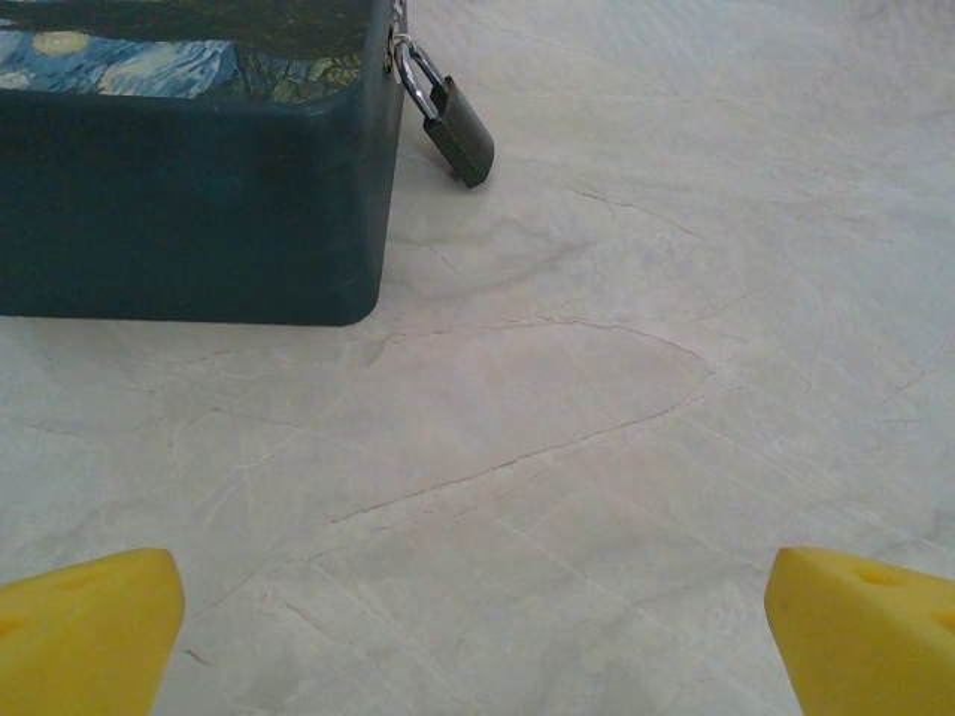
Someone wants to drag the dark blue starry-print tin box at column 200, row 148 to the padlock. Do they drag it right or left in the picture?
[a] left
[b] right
[b] right
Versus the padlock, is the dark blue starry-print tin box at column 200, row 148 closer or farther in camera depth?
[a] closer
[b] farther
[a] closer
